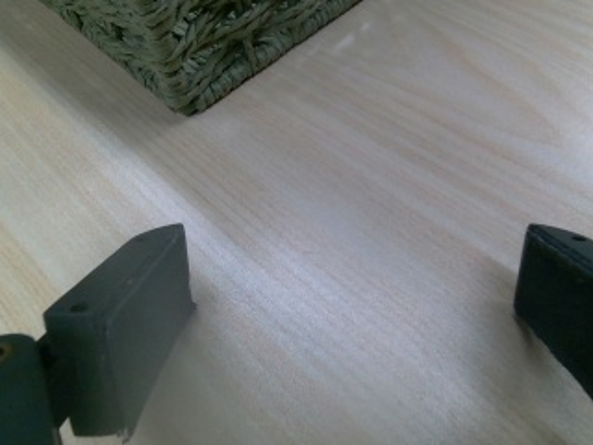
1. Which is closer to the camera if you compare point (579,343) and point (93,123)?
Point (579,343)
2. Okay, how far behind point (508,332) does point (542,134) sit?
3.4 cm
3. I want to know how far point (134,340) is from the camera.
7.3 cm
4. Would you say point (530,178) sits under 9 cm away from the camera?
No
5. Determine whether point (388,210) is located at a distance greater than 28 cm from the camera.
No
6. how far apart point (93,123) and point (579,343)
19.2 cm
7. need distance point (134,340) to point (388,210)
9.9 cm
